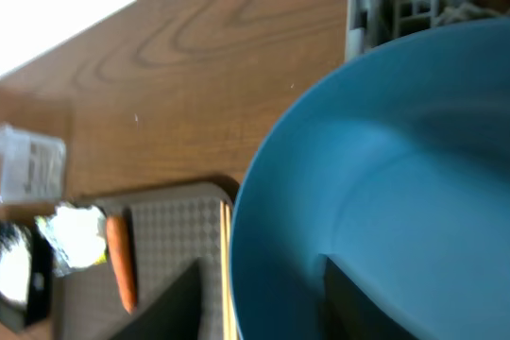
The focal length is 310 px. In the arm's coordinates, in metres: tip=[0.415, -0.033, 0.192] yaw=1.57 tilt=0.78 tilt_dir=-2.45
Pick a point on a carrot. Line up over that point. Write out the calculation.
Carrot: at (116, 228)
Where the gripper would land: (382, 237)
Gap right in the picture ≈ -0.346 m
Gap up in the picture ≈ 0.000 m
Picture right, in the arm's axes = (cos(yaw), sin(yaw)) = (cos(1.57), sin(1.57)) = (0.001, 1.000)
Picture up, in the arm's axes = (-sin(yaw), cos(yaw)) = (-1.000, 0.001)
Move = gap right · picture right + gap up · picture up = -0.346 · (0.001, 1.000) + 0.000 · (-1.000, 0.001) = (0.000, -0.346) m
Target = tip + move = (0.415, -0.033) + (0.000, -0.346) = (0.415, -0.379) m
Length of the move = √(0.000² + (-0.346)²) = 0.346 m
Lined up before the move (within 0.02 m)? 0.346 ≥ 0.02, so no
